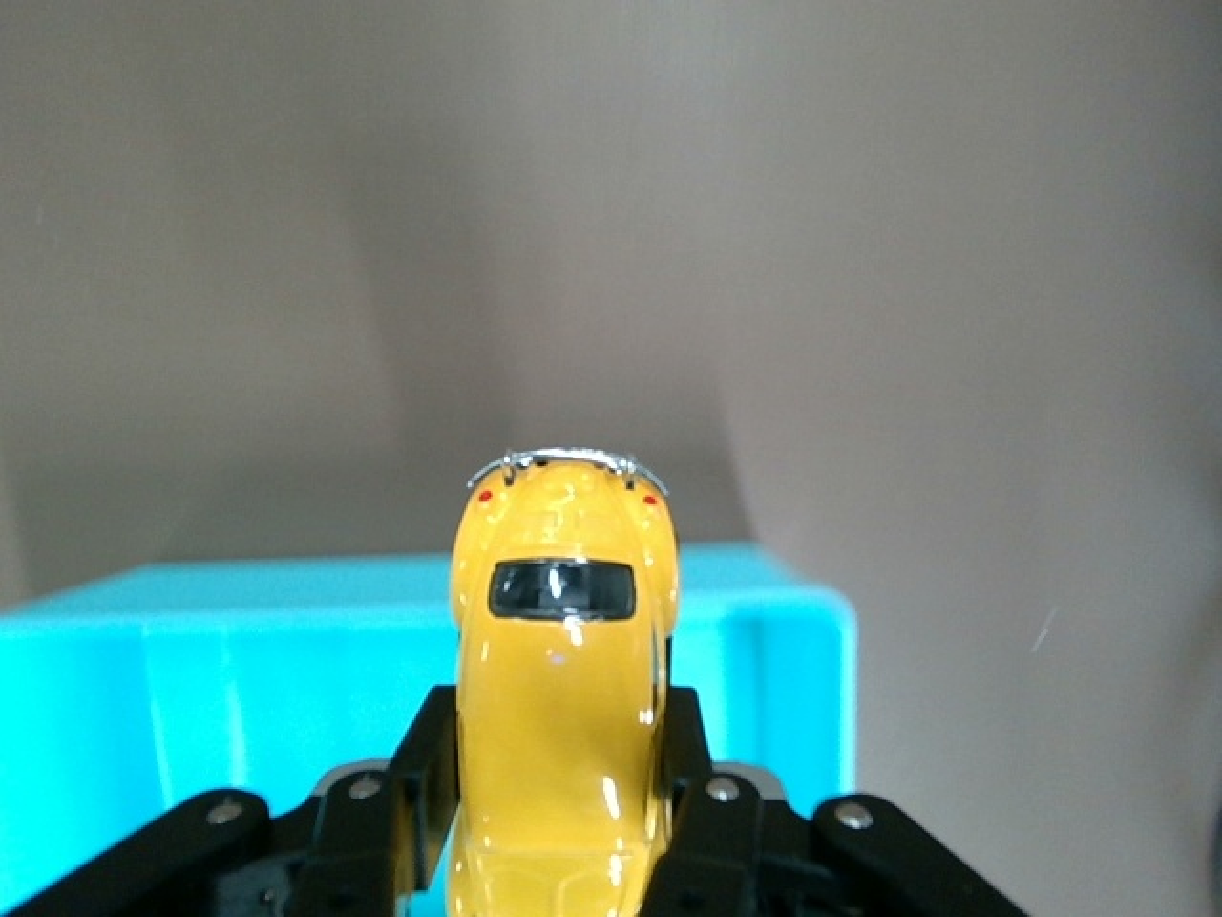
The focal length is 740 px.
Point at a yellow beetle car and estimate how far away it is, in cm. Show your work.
Position in the image: (566, 545)
Edge pixels: (459, 682), (667, 684)
Size in pixels = √((667 - 459)² + (684 - 682)²) = 208 px
Physical size ≈ 4.1 cm
Depth = focal length · physical size / size in pixels = 740 · 4.1 / 208 = 14.6 cm
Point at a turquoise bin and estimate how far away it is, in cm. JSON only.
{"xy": [167, 682], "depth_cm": 35.6}
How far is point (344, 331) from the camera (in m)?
0.334
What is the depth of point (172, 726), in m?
0.359
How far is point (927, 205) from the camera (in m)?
0.331
